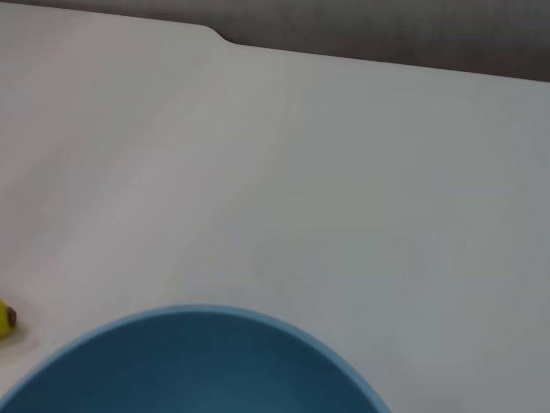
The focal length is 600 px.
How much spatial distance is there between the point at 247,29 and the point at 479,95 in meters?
0.242

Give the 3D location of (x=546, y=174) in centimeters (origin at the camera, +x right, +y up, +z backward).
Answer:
(16.7, 1.9, -38.0)

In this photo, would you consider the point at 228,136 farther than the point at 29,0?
No

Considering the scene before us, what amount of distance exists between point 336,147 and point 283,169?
42mm

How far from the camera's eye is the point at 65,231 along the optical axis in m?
0.414

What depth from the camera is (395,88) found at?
18.73 inches

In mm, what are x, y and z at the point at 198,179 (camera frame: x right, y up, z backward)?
(-54, 19, -433)

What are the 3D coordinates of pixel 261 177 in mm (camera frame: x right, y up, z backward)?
(-9, 20, -422)

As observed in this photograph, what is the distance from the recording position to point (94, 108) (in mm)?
528

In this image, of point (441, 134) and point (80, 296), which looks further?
point (441, 134)

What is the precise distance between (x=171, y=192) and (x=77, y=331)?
0.120 m

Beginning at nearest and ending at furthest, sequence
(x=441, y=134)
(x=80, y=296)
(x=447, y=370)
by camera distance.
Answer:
(x=447, y=370) < (x=80, y=296) < (x=441, y=134)

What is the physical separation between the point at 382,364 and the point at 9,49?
0.536 m

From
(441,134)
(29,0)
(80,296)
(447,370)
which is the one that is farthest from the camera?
(29,0)

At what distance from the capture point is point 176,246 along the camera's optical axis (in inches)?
15.20

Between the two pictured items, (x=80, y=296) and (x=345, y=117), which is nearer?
(x=80, y=296)

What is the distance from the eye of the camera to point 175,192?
1.396 feet

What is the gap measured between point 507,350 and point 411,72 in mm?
261

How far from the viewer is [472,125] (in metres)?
0.427

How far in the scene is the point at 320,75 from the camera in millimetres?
507

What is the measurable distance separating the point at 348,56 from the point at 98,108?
0.745 ft

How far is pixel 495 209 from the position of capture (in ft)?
1.201

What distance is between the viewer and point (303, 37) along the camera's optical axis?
56.7 cm
